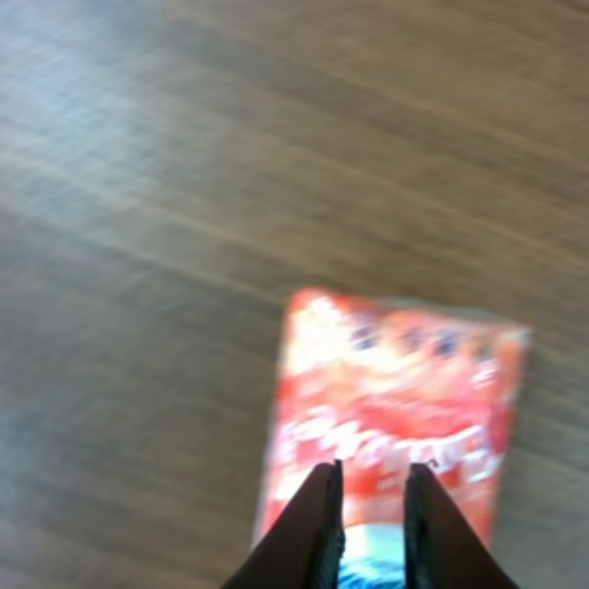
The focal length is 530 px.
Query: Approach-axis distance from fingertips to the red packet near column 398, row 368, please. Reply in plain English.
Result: About 3.0 cm, forward only.
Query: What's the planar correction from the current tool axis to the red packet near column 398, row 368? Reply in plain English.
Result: Adjust 0.6 cm right and 0.6 cm up.
